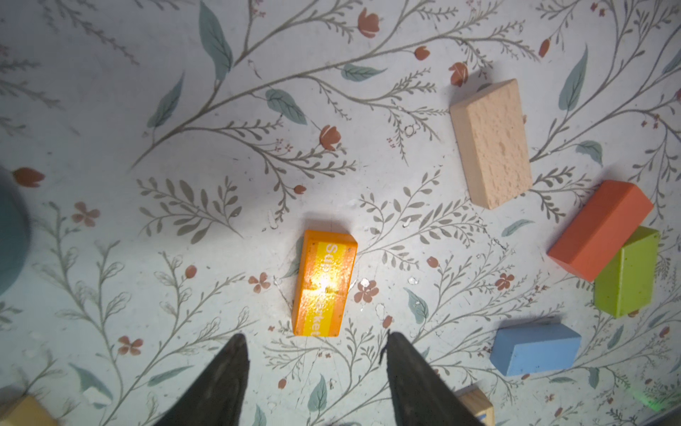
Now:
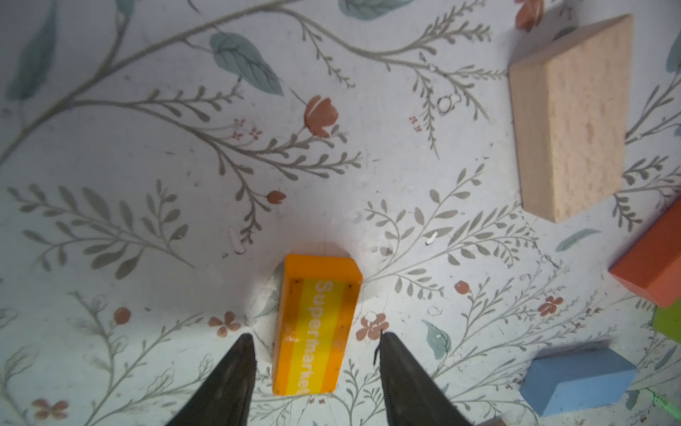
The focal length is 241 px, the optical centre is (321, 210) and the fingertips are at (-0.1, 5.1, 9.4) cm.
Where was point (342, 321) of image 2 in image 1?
[343, 277]
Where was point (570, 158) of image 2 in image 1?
[492, 165]
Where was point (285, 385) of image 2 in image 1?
[303, 328]
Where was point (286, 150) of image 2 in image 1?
[307, 158]
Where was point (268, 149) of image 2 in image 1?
[296, 158]
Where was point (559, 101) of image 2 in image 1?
[478, 128]
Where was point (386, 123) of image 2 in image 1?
[371, 142]
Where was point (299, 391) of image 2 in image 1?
[312, 333]
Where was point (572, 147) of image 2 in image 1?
[492, 157]
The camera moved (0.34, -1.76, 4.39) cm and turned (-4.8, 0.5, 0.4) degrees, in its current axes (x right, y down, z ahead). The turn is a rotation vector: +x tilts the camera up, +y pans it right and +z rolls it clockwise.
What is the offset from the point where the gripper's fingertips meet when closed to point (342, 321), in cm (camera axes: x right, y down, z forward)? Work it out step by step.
Same point in image 1: (343, 277)
Lens distortion: small
Without the rotation = (343, 277) rotated by (4.8, -0.5, -0.4) degrees = (341, 256)
Parallax in y = 256 - 321 = -65 px
Pixels from centre = 256 - 210 = 46 px
Depth = (focal length · move down - pixels from centre · move ahead) / parallax = (241 · (-1.76) - 46 · 4.39) / (-65) = (-424.16 - 201.94) / (-65) = -626.1 / (-65) = 9.6 cm
Right of the camera ≈ 0.8 cm
Down from the camera ≈ 4.1 cm
Offset = (right, down, depth) - fingertips = (0.8, 4.1, 9.6) - (-0.1, 5.1, 9.4) = (0.9, -1.0, 0.2) cm
If I closed now, would that point be between the fingertips? maybe
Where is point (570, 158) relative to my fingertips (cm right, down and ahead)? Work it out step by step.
Same point in image 1: (492, 165)
Lens distortion: small
Without the rotation = (492, 165) rotated by (4.8, -0.5, -0.4) degrees = (492, 143)
Parallax in x = 492 - 570 = -78 px
Pixels from centre = 492 - 321 = 171 px
Depth = (focal length · move right - pixels from centre · move ahead) / parallax = (241 · 0.34 - 171 · 4.39) / (-78) = (81.94 - 750.69) / (-78) = -668.75 / (-78) = 8.6 cm
Right of the camera ≈ 9.0 cm
Down from the camera ≈ -1.7 cm
Offset = (right, down, depth) - fingertips = (9.0, -1.7, 8.6) - (-0.1, 5.1, 9.4) = (9.1, -6.8, -0.8) cm
If I closed now, would that point be between the fingertips? no
